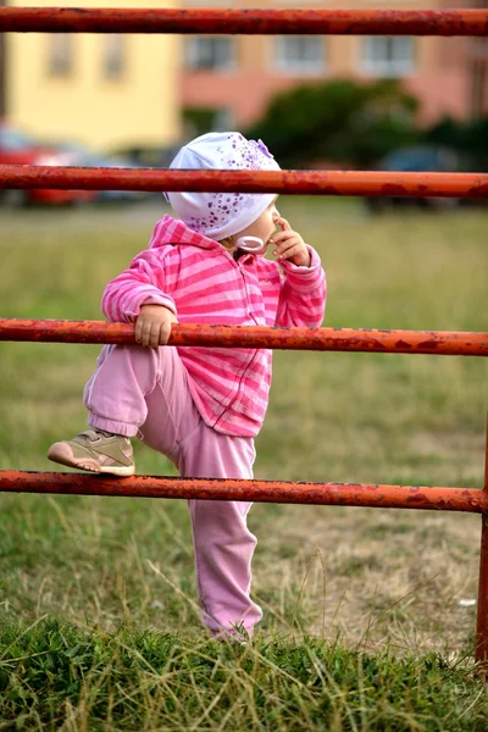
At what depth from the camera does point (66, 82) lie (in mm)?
54725

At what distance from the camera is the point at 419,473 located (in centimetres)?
795

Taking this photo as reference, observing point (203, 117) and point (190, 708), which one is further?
point (203, 117)

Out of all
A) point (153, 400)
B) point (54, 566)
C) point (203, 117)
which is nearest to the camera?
point (153, 400)

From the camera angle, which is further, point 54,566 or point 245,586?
point 54,566

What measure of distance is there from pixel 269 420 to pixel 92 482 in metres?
5.30

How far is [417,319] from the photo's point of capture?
43.3 ft

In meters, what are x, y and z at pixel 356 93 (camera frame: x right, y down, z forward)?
(2.71, -6.55, 52.67)

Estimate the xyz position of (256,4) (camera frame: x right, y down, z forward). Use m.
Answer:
(0.32, -9.06, 54.90)

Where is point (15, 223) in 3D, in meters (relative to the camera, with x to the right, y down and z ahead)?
(-2.71, -1.68, 25.98)

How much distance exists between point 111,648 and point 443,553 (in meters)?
2.34

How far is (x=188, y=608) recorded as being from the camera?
17.6 ft

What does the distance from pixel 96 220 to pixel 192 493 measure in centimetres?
2474

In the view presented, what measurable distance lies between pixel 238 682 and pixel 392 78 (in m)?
52.5

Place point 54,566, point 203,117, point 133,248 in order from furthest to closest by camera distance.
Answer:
point 203,117, point 133,248, point 54,566

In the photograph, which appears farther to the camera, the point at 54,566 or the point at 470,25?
the point at 54,566

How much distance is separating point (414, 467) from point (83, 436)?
13.5 feet

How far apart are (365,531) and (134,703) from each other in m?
3.05

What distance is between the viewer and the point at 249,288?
4646 mm

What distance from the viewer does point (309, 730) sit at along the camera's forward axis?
3.68m

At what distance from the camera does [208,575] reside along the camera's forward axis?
15.6 ft

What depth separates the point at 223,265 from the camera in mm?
4589

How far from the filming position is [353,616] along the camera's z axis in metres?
5.41
